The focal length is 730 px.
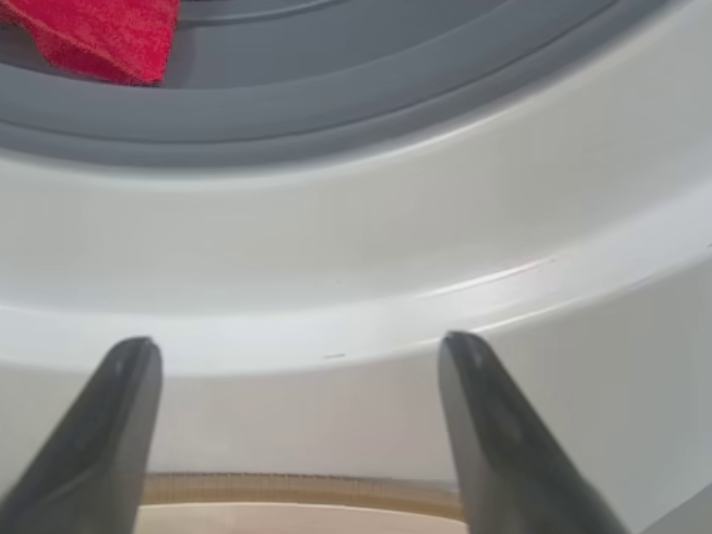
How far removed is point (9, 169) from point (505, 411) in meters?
0.17

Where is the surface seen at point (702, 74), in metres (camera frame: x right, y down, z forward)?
(0.095, -0.053, 0.207)

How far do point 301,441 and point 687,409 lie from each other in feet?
0.55

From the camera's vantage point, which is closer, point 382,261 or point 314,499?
point 382,261

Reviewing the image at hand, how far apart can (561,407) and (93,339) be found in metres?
0.19

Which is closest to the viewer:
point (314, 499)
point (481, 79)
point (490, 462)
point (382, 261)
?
point (490, 462)

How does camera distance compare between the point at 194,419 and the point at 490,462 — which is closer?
the point at 490,462

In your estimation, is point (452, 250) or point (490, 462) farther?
point (452, 250)

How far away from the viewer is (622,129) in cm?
21.8

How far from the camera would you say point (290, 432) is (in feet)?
0.99

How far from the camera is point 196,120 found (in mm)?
199

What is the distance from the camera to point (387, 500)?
33.7cm

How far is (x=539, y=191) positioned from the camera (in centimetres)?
23.3

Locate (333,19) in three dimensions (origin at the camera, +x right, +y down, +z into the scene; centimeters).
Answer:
(-0.7, -7.3, 21.6)

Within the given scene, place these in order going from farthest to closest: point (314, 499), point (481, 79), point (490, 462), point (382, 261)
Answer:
point (314, 499) > point (382, 261) > point (481, 79) > point (490, 462)

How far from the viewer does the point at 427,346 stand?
0.26 metres

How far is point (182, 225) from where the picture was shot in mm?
229

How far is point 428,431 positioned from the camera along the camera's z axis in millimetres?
311

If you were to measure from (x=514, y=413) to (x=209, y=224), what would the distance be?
0.16 metres

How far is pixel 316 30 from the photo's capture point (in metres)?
0.21

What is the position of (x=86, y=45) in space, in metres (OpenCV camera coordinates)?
(-0.071, -0.058, 0.185)

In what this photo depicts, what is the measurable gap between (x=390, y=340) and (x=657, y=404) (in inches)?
5.26

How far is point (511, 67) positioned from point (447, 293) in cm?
8.8
